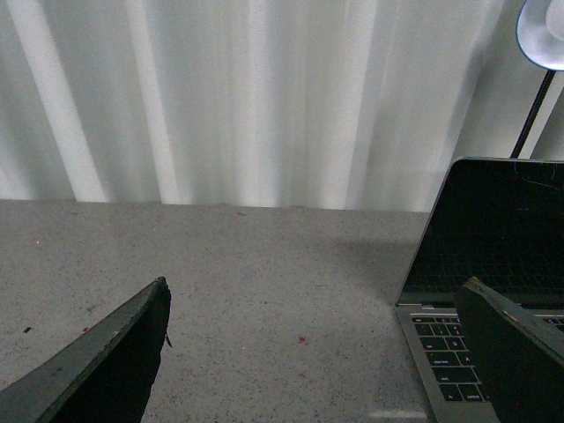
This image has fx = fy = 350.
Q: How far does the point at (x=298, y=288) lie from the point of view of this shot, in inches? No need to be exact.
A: 18 in
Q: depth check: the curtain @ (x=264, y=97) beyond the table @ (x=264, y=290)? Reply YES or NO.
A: YES
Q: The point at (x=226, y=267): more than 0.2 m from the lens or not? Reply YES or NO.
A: YES
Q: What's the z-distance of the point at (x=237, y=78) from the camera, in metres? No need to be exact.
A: 0.52 m
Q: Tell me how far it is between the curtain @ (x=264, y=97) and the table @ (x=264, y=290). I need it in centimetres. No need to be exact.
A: 28 cm
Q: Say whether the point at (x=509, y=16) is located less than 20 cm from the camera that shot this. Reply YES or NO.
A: NO
